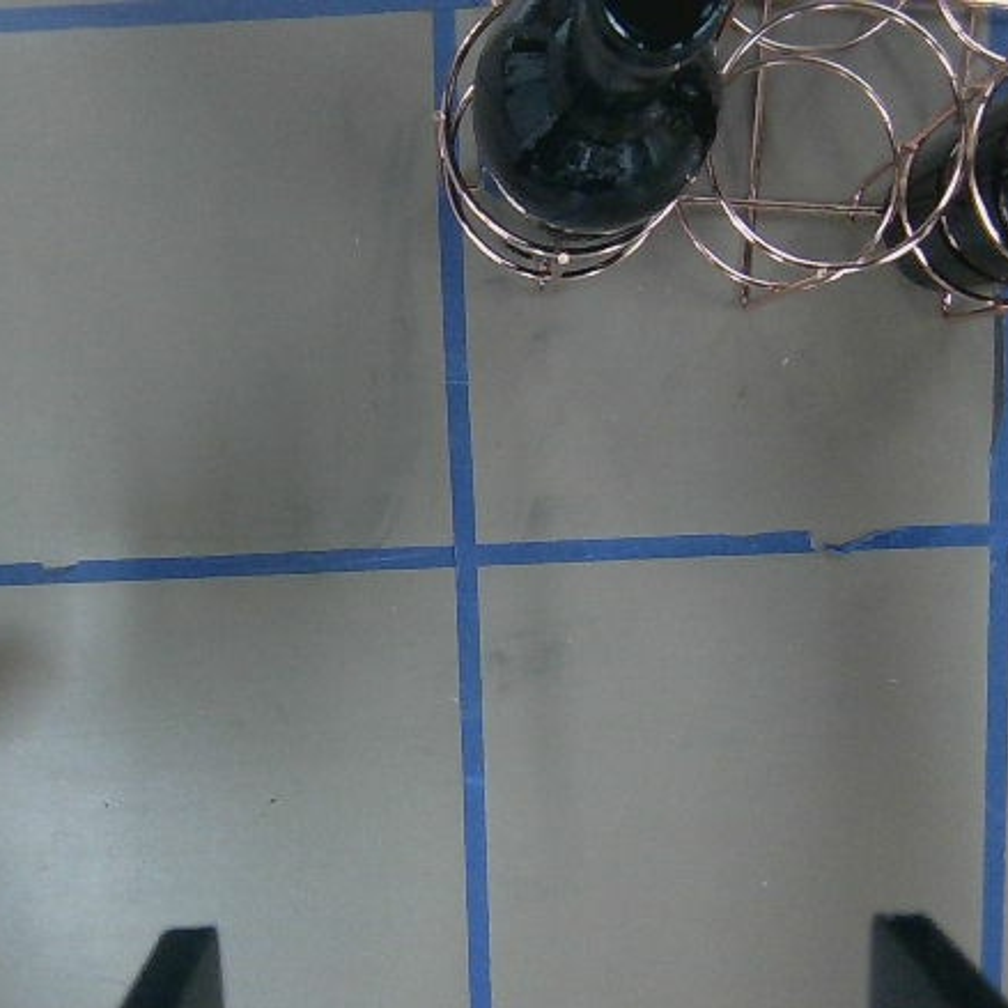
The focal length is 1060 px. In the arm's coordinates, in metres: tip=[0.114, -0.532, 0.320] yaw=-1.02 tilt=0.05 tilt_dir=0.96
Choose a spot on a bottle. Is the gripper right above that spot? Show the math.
Bottle: pixel (595, 90)
Spot straight below the gripper: (503, 646)
Gap right in the picture ≈ 0.023 m
Gap up in the picture ≈ 0.167 m
Picture right, in the arm's axes = (cos(yaw), sin(yaw)) = (cos(-1.02), sin(-1.02)) = (0.523, -0.852)
Picture up, in the arm's axes = (-sin(yaw), cos(yaw)) = (0.852, 0.523)
Move = gap right × picture right + gap up × picture up = 0.023 × (0.523, -0.852) + 0.167 × (0.852, 0.523) = (0.154, 0.068) m
Target = tip + move = (0.114, -0.532) + (0.154, 0.068) = (0.268, -0.464) m
Length of the move = √(0.154² + 0.068²) = 0.168 m
Lined up (within 0.02 m)? 0.168 ≥ 0.02, so no
